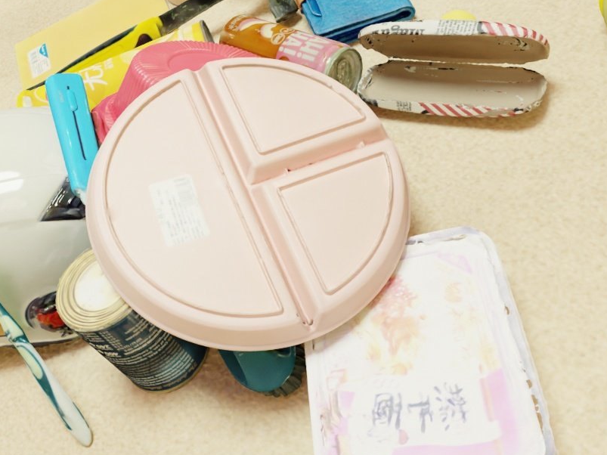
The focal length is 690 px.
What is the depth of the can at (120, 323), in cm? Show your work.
Opposite edges: (62, 274), (188, 381)
Real size across the view ≈ 12.3 cm
Size in pixels = sqrt((188 - 62)^2 + (381 - 274)^2) = 165 px
Depth = focal length * real size / size in pixels = 690 * 12.3 / 165 = 51.4 cm
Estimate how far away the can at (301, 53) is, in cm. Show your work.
Opposite edges: (223, 26), (361, 76)
Real size across the view ≈ 14.4 cm
Size in pixels = sqrt((361 - 223)^2 + (76 - 26)^2) = 147 px
Depth = focal length * real size / size in pixels = 690 * 14.4 / 147 = 67.6 cm
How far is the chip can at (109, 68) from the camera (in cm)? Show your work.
Opposite edges: (16, 106), (210, 31)
Real size across the view ≈ 21.9 cm
Size in pixels = sqrt((210 - 16)^2 + (106 - 31)^2) = 208 px
Depth = focal length * real size / size in pixels = 690 * 21.9 / 208 = 72.6 cm
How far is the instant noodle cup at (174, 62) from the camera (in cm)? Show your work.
Opposite edges: (98, 142), (255, 54)
Real size across the view ≈ 15.7 cm
Size in pixels = sqrt((255 - 98)^2 + (142 - 54)^2) = 180 px
Depth = focal length * real size / size in pixels = 690 * 15.7 / 180 = 60.2 cm
